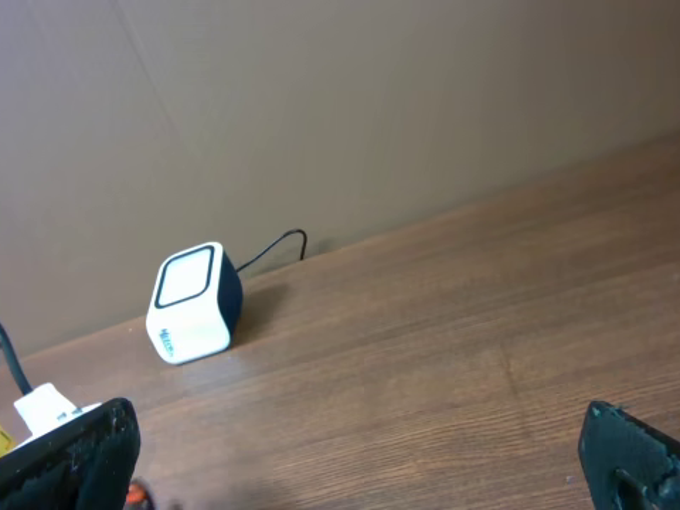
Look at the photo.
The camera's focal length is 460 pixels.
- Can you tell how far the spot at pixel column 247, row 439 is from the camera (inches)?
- 14.8 in
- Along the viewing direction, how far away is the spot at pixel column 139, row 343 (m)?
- 0.613 m
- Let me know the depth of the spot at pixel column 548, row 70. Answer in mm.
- 539 mm
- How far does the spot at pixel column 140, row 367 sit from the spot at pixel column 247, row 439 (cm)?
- 24.2 cm
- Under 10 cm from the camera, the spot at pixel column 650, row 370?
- No
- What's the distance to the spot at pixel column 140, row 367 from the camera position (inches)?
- 21.9 in
